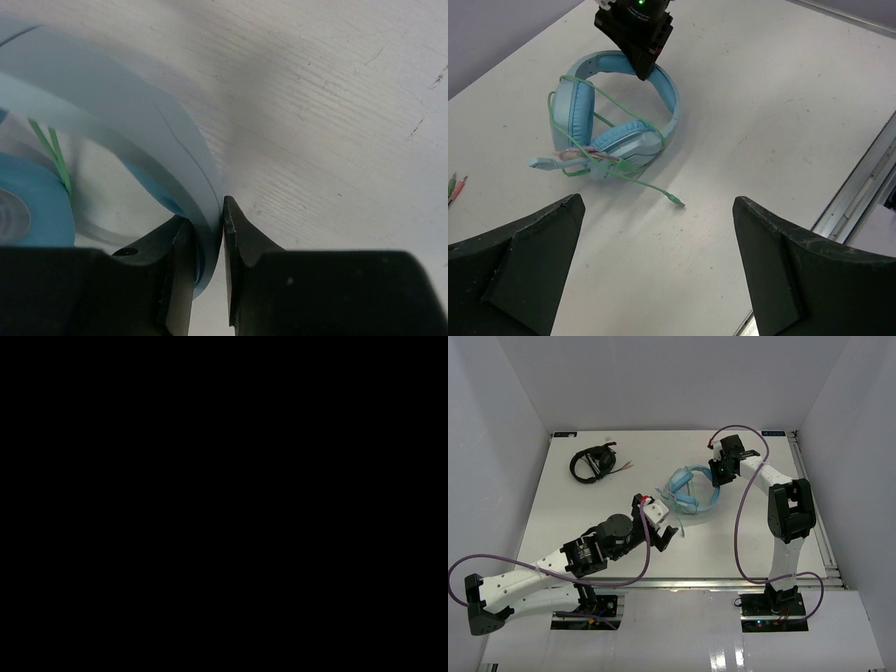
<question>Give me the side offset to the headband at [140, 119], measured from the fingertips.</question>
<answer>1.9cm left</answer>
